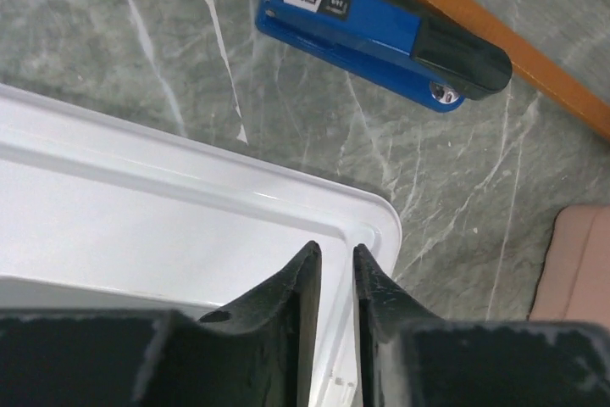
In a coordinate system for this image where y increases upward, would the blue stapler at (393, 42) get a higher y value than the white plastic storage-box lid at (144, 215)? Yes.
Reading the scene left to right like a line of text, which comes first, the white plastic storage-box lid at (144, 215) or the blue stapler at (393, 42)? The white plastic storage-box lid.
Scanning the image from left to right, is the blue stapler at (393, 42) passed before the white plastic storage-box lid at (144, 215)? No.
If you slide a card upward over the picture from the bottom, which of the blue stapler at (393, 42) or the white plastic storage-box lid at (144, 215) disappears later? The blue stapler.
